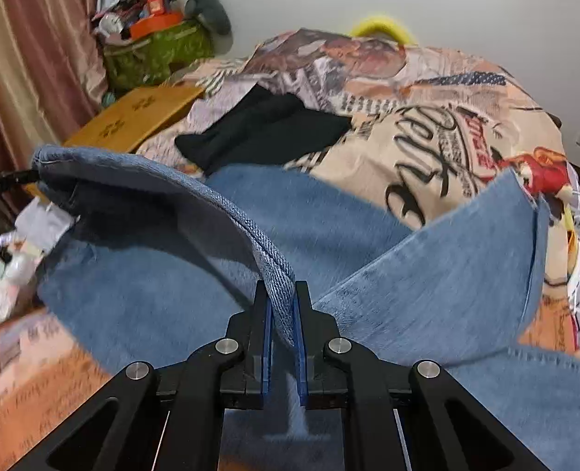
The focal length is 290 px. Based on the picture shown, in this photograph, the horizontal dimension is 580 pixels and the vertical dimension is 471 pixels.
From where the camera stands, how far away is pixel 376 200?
29.7 centimetres

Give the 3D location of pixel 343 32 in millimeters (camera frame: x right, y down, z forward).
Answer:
(286, -1018, 1164)

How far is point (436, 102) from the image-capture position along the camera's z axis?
16.99 inches

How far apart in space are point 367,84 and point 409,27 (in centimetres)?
90.5

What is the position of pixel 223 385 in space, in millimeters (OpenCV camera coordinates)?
(-16, 38, 65)

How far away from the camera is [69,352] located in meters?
0.15

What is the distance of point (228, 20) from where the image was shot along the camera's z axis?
1277 millimetres

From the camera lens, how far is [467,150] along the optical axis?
31.6 cm

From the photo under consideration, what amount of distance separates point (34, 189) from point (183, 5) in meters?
1.27

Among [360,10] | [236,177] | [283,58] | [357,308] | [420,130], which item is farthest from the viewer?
[360,10]

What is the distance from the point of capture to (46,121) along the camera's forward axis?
1.05 m

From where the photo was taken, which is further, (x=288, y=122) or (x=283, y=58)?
(x=283, y=58)

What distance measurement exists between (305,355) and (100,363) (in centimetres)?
15.2

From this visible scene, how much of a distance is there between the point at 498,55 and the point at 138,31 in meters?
1.80

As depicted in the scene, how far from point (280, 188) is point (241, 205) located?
0.128 ft

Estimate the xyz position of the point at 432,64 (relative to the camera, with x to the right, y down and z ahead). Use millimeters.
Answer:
(323, -373, 497)

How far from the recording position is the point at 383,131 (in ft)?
1.13

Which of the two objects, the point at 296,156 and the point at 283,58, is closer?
the point at 296,156

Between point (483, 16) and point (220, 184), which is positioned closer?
point (220, 184)

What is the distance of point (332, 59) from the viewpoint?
1.869ft

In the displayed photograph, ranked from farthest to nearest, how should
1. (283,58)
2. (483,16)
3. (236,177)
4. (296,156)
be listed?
(483,16) > (283,58) > (296,156) > (236,177)

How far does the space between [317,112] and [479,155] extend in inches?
12.95

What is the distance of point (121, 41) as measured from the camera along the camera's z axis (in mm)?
1093
